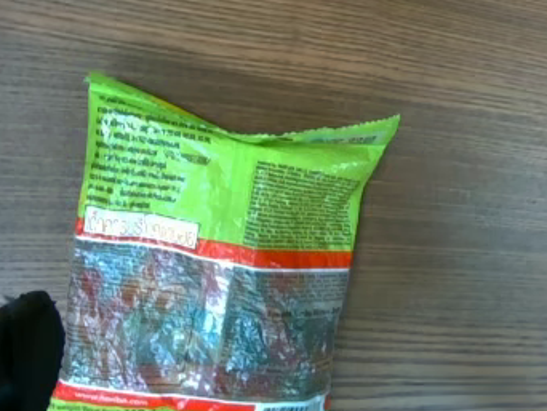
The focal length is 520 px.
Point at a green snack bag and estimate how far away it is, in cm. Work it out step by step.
Location: (216, 216)
Edges: (76, 247), (345, 280)
Apparent size = √((345 − 76)² + (280 − 247)²) = 271 px
Real size ≈ 12.4 cm
Distance from the camera = focal length × real size / apparent size = 520 × 12.4 / 271 = 23.8 cm
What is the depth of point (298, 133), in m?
0.243
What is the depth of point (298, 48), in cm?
26.5
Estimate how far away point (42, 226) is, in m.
0.237
